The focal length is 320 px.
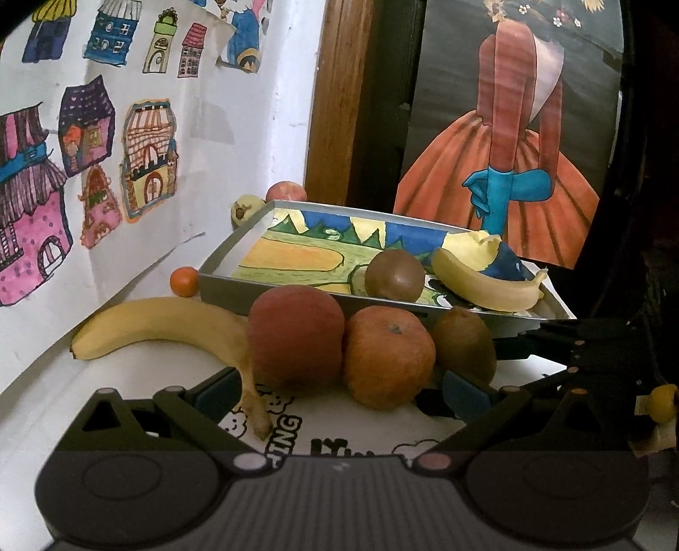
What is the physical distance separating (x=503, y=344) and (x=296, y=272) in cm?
22.2

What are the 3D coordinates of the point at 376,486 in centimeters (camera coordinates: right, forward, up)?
(0.6, 4.9, -3.5)

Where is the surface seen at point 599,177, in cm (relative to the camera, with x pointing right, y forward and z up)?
(73.0, 62.5, 33.5)

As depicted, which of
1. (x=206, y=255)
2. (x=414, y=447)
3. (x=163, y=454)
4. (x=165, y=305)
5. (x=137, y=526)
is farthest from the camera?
(x=206, y=255)

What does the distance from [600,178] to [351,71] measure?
751mm

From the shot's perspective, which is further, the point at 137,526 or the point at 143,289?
the point at 143,289

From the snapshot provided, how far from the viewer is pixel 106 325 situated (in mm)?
185

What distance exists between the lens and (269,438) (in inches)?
6.68

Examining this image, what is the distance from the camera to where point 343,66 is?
1.387ft

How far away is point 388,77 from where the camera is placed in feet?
1.95

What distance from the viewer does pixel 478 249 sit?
1.498 feet

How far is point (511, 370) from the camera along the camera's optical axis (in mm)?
245

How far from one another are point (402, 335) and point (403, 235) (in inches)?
12.02

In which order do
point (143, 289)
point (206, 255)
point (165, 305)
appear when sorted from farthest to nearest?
1. point (206, 255)
2. point (143, 289)
3. point (165, 305)

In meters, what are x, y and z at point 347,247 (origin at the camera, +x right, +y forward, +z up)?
(0.007, 0.418, 0.064)

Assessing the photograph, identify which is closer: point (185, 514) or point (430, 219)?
point (185, 514)

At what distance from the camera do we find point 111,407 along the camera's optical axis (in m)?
0.07

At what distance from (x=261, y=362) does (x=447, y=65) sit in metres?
0.75

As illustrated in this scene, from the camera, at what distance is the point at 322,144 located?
497 millimetres

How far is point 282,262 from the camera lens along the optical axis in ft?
1.17

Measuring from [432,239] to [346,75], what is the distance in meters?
0.31

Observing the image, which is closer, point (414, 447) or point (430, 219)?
point (414, 447)

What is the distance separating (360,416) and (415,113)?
684 mm
